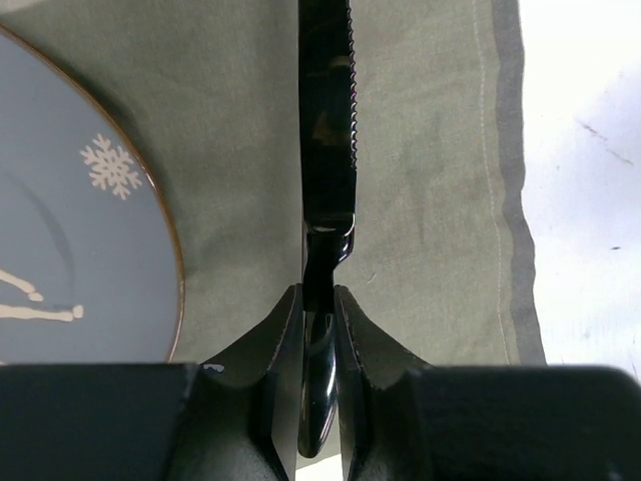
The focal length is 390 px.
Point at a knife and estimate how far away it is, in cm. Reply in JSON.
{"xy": [326, 55], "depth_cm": 12.0}
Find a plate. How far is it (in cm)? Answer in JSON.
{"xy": [92, 290], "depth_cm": 17.5}
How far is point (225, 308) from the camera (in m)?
0.190
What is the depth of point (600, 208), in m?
0.214
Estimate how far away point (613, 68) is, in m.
0.187
